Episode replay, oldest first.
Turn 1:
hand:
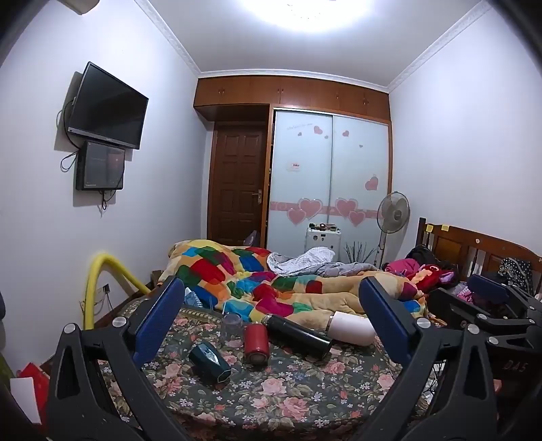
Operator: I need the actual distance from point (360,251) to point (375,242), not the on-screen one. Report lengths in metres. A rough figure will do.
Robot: 0.2
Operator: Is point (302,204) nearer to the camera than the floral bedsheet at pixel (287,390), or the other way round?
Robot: floral bedsheet at pixel (287,390)
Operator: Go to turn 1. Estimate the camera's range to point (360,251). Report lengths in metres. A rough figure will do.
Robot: 2.4
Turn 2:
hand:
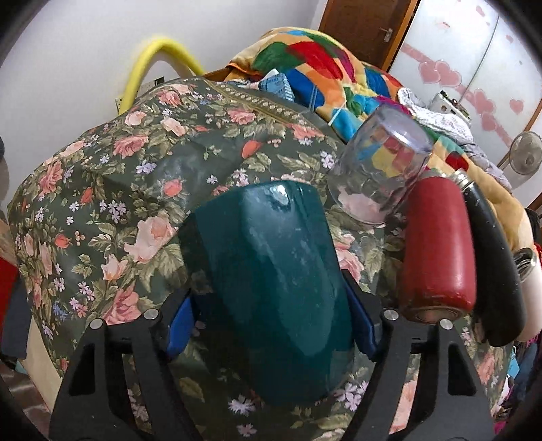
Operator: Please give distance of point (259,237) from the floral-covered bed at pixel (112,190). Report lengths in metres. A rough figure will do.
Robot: 0.2
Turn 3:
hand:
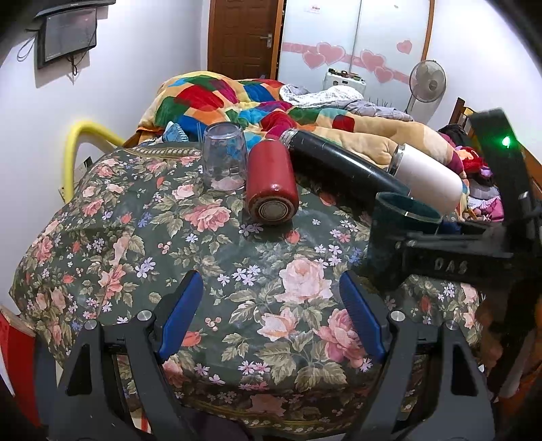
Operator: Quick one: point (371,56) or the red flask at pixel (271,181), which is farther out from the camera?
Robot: point (371,56)
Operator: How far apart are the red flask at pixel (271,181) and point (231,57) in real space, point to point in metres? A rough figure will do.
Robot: 2.8
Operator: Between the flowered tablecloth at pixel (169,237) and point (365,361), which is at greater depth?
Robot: flowered tablecloth at pixel (169,237)
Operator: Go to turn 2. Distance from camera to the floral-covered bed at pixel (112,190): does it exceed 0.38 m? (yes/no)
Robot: No.
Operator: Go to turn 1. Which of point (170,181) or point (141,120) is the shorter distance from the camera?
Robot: point (141,120)
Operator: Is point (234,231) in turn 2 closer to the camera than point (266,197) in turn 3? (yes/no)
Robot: Yes.
